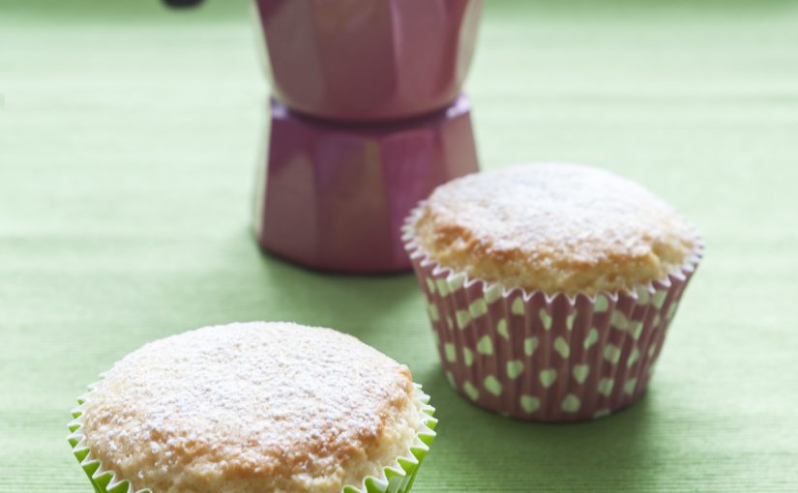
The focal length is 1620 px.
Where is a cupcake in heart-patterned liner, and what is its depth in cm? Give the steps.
Position in the image: (549, 286)
Opposite edges: (410, 257), (674, 312)
Span in pixels = sqrt((674 - 410)^2 + (312 - 257)^2) = 270 px
True span ≈ 6.5 cm
Depth = focal length * true span / span in pixels = 1620 * 6.5 / 270 = 39.0 cm
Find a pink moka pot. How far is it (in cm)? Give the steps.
Position in the image: (354, 185)
Opposite edges: (255, 223), (472, 136)
Span in pixels = sqrt((472 - 255)^2 + (223 - 136)^2) = 234 px
True span ≈ 6.7 cm
Depth = focal length * true span / span in pixels = 1620 * 6.7 / 234 = 46.4 cm
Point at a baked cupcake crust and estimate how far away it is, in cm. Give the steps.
Position in the image: (553, 229)
Opposite edges: (412, 219), (696, 241)
Span in pixels = sqrt((696 - 412)^2 + (241 - 219)^2) = 285 px
True span ≈ 6.9 cm
Depth = focal length * true span / span in pixels = 1620 * 6.9 / 285 = 39.2 cm
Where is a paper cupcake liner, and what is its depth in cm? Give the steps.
Position in the image: (546, 339)
Opposite edges: (432, 328), (659, 351)
Span in pixels = sqrt((659 - 432)^2 + (351 - 328)^2) = 228 px
True span ≈ 5.5 cm
Depth = focal length * true span / span in pixels = 1620 * 5.5 / 228 = 39.1 cm
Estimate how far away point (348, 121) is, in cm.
45.8
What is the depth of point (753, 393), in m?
0.407
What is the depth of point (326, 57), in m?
0.440
